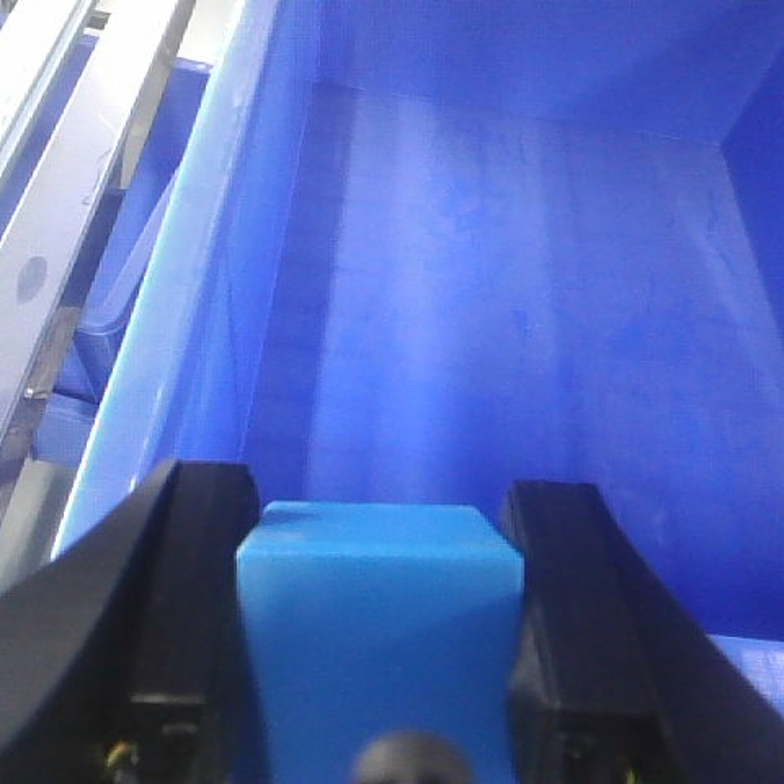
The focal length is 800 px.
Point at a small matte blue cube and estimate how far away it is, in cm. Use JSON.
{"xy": [379, 639], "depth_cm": 9.6}
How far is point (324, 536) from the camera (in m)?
0.100
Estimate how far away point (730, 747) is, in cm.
6.4
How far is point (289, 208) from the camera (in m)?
0.508
